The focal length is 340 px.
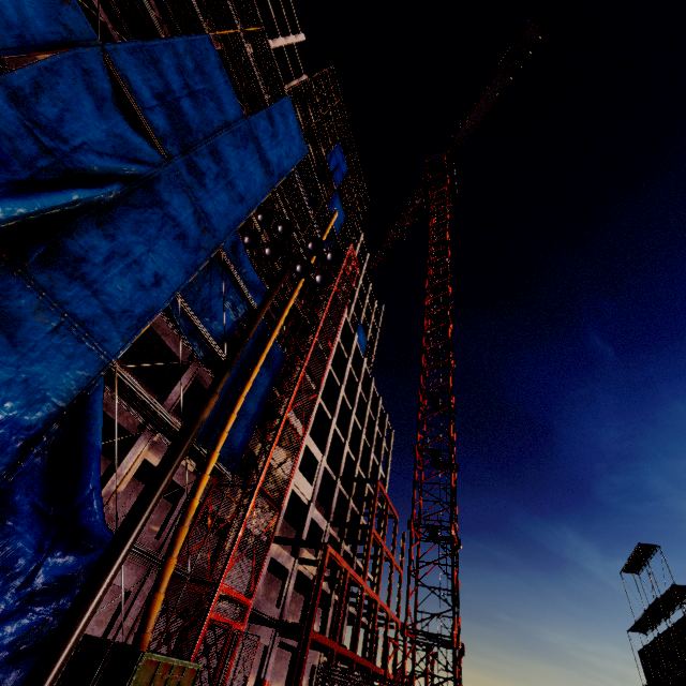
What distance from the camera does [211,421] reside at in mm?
15445

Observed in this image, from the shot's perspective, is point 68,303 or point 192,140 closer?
point 68,303

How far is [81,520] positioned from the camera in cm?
985

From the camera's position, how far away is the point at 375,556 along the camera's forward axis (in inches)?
1334

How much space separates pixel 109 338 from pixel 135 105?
9.26 meters

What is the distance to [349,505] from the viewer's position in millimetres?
34156

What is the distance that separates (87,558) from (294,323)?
18.1 metres

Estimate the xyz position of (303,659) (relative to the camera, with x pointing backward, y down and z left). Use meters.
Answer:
(-16.94, 15.64, 1.93)

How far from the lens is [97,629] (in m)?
15.7

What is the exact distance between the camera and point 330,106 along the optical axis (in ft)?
163

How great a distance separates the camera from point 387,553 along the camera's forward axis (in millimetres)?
32031

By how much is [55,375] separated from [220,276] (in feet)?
29.6

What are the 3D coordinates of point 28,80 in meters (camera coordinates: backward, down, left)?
(-9.73, -7.44, 8.93)

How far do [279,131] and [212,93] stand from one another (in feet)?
22.9

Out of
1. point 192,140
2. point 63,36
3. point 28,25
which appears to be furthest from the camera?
point 192,140

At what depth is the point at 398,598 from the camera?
3416 cm

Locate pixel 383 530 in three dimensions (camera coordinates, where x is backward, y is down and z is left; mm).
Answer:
(-31656, 17263, -3710)

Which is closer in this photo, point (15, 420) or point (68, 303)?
point (15, 420)

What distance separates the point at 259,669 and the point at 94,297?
2261 cm

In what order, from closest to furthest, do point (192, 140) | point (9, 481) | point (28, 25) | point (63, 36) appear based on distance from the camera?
point (9, 481) < point (28, 25) < point (63, 36) < point (192, 140)

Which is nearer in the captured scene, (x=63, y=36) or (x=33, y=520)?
(x=33, y=520)

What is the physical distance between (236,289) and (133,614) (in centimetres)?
1451

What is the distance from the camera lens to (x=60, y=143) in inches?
407
